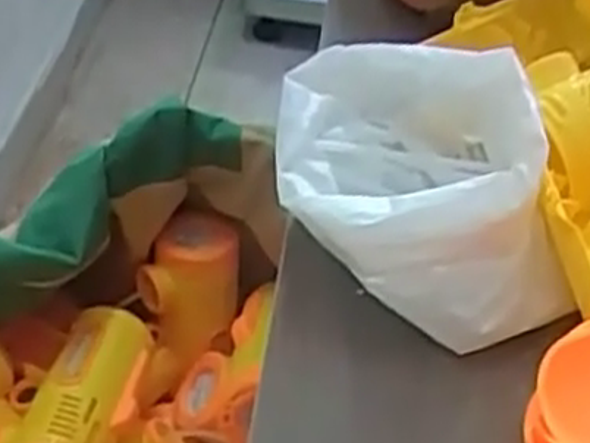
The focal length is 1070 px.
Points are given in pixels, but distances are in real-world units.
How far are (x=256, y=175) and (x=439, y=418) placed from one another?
0.986 feet

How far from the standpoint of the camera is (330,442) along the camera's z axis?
1.248 feet

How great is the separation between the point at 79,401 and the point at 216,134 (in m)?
0.184

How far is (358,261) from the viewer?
402 mm

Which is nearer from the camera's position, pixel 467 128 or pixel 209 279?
pixel 467 128

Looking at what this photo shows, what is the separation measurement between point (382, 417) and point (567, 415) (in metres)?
0.066

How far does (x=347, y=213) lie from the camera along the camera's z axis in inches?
15.79

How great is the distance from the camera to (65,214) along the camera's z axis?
0.650 meters

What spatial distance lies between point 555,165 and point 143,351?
0.317m

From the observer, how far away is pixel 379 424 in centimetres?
38.7

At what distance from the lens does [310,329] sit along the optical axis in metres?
0.421

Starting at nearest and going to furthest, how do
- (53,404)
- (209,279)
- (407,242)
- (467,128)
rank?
(407,242) → (467,128) → (53,404) → (209,279)

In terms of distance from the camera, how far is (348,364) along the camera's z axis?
408 mm

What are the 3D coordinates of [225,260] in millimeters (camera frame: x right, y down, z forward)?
(-46, 26, 711)

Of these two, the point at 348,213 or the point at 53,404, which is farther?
the point at 53,404

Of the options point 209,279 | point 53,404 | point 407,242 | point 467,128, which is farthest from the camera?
point 209,279

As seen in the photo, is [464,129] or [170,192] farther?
[170,192]

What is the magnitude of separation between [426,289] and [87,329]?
32.6 centimetres

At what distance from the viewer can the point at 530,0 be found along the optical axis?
1.875 feet

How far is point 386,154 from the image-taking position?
456 mm

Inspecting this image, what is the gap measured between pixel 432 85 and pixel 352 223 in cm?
10.7

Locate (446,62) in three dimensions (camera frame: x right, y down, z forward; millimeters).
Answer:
(66, -69, 469)

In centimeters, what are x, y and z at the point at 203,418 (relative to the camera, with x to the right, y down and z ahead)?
(-6.0, 12.9, 70.1)
